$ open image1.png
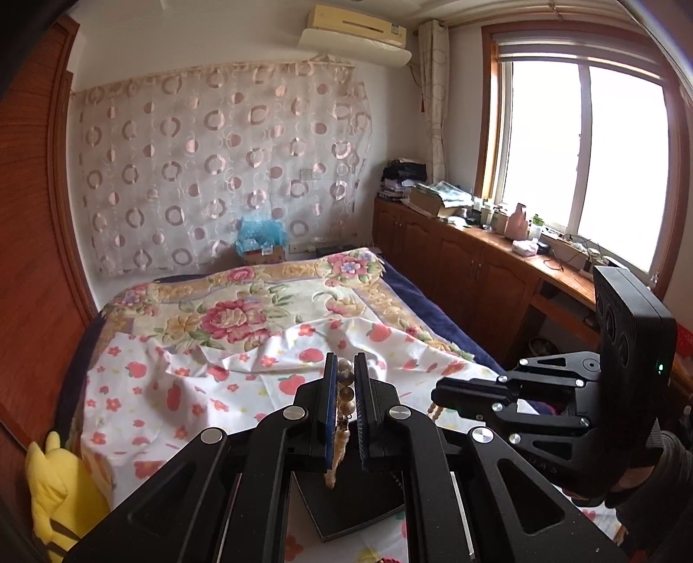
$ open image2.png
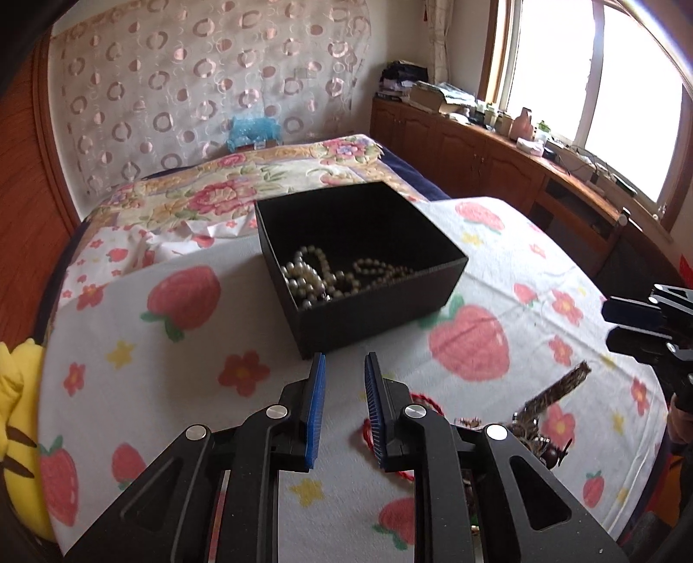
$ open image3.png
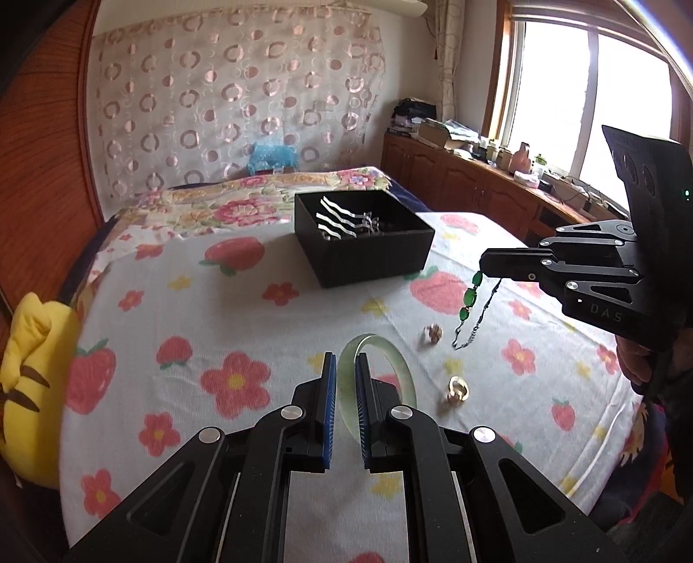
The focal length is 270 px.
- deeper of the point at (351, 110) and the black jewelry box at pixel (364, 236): the point at (351, 110)
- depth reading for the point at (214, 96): 132.1 centimetres
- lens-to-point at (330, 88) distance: 160.1 centimetres
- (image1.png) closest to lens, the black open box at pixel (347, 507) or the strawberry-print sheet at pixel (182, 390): the black open box
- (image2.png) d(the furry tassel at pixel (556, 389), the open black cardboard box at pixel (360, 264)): 18.9 centimetres
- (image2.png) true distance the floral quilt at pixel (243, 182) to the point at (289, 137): 107.1 centimetres
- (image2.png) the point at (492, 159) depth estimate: 112.9 centimetres
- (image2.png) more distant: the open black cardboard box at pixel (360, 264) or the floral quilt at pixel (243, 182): the floral quilt
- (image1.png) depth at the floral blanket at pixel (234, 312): 103.4 centimetres
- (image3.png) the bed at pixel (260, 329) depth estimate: 22.1 centimetres
